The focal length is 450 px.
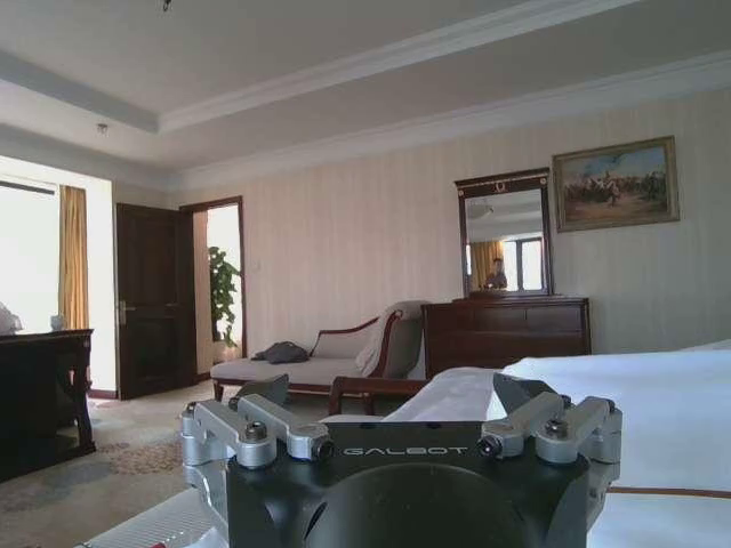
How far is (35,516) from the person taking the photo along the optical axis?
203.1 centimetres

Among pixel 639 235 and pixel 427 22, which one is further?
pixel 639 235

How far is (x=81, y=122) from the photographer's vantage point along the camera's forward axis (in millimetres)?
3659

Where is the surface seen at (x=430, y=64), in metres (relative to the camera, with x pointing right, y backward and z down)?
(0.423, -2.989, -1.430)

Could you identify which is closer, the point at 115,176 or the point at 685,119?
the point at 685,119

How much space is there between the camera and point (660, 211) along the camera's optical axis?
3158 mm

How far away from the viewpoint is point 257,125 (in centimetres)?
386.6

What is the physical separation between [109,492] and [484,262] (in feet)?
9.58

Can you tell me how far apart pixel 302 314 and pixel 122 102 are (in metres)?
2.35

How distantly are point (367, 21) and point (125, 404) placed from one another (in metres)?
3.81

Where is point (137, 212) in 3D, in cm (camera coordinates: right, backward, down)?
(-238.3, -467.0, -68.8)

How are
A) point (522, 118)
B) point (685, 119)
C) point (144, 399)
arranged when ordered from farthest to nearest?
point (144, 399) → point (522, 118) → point (685, 119)

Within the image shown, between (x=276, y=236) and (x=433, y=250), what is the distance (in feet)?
5.37

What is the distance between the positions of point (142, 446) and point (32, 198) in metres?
3.30

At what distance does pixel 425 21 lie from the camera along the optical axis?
2702mm

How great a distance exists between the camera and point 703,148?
120.55 inches

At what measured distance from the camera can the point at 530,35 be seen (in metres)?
2.69

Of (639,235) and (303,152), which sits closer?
(639,235)

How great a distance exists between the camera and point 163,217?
491.1 centimetres

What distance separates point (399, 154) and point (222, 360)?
3259 millimetres

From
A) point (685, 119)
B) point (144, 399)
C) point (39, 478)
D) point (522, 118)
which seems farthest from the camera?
point (144, 399)

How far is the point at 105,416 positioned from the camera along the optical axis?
12.313 ft

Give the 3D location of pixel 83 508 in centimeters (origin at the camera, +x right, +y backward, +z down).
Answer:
(-132.3, -209.1, 107.7)
